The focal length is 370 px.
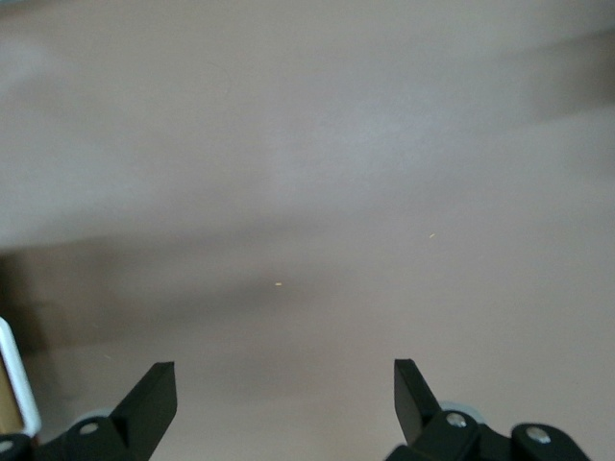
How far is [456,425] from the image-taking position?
101 mm

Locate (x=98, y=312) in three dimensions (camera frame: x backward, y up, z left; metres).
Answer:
(-0.605, -0.132, 0.347)

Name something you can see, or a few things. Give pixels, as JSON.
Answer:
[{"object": "white bar", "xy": [13, 379]}]

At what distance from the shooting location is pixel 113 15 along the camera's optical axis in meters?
0.533

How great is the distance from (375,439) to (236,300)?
1.075ft

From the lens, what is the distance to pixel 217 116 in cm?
54.8

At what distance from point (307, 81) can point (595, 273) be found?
51.6cm

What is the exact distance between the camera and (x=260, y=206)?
1.853ft

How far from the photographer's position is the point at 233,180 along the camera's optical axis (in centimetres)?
56.1

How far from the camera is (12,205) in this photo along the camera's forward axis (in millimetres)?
585

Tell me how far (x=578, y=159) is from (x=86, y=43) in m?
0.737

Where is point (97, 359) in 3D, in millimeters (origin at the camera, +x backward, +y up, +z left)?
(-618, -214, 356)

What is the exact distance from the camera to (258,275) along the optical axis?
58.1cm

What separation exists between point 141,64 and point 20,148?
23.4cm

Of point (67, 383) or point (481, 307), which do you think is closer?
point (481, 307)

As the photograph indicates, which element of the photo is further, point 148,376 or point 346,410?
point 346,410

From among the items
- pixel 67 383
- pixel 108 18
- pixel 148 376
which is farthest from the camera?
pixel 67 383

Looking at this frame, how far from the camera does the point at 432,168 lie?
0.543 metres
